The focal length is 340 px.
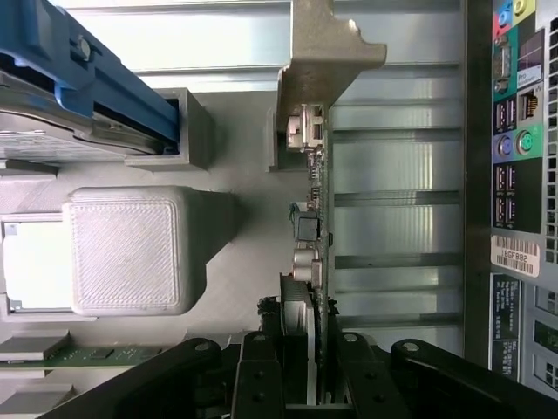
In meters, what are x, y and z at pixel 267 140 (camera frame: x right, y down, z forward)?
(-0.005, -0.036, 0.172)

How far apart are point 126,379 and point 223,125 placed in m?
0.157

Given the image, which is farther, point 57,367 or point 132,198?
point 57,367

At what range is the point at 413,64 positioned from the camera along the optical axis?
0.208 metres

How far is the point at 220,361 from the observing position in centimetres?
9.9

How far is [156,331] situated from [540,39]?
26.0 centimetres

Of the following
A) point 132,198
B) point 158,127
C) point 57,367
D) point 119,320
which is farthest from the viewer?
point 119,320

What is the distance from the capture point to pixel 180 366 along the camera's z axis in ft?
0.298

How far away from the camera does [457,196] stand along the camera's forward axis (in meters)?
0.214

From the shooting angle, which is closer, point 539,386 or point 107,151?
point 107,151

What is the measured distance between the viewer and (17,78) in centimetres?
7.2

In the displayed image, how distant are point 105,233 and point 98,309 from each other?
1.7cm

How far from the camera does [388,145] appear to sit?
0.699 feet

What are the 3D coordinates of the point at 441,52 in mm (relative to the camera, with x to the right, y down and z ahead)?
(100, -99, 208)

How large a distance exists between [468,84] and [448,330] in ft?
0.496

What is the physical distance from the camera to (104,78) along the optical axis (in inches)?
3.91

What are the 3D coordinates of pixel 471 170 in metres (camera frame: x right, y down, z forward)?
(0.113, -0.025, 0.199)

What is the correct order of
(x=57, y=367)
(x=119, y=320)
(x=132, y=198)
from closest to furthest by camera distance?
(x=132, y=198)
(x=57, y=367)
(x=119, y=320)

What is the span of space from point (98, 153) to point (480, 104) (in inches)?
8.24

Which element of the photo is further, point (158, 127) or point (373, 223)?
point (373, 223)

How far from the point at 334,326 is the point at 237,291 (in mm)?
106

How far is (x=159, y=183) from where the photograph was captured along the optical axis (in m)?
0.211

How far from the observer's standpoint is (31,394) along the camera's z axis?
212 millimetres
